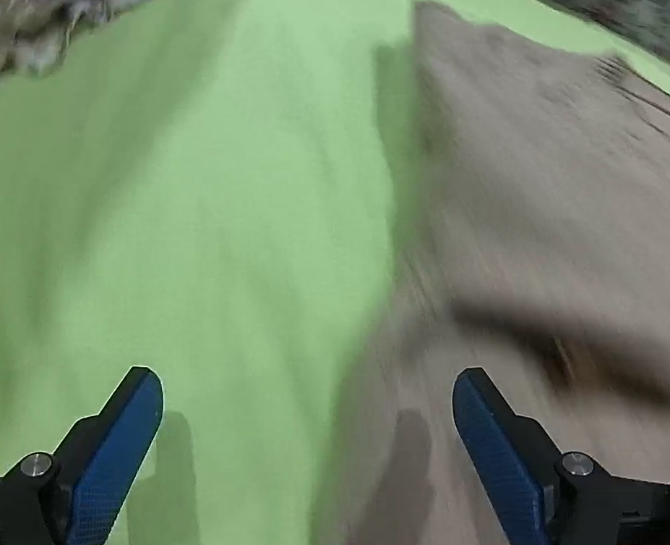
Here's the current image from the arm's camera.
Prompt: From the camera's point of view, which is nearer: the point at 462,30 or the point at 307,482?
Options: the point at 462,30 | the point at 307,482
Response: the point at 307,482

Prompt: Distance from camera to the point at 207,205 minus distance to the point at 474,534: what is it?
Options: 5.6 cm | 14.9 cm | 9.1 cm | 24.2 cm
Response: 5.6 cm

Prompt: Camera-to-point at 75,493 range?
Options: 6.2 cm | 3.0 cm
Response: 6.2 cm

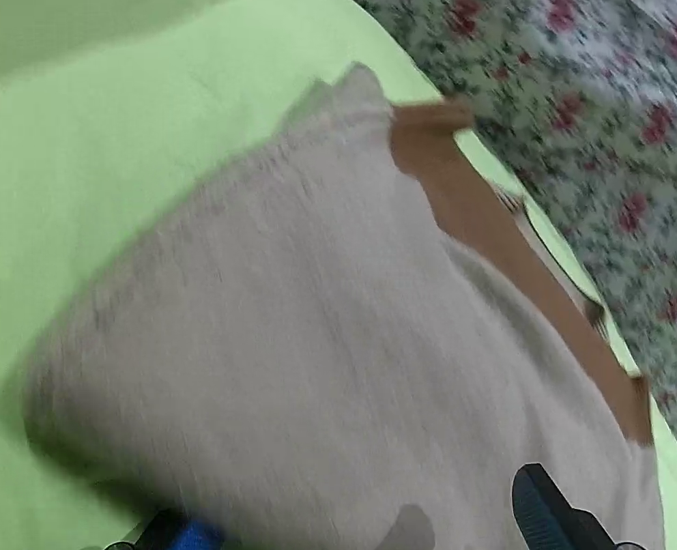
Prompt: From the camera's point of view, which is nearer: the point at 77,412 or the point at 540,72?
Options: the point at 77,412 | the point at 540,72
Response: the point at 77,412

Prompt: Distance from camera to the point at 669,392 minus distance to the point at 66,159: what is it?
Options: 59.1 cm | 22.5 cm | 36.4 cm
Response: 36.4 cm

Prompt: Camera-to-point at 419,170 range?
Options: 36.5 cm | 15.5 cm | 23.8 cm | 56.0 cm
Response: 23.8 cm

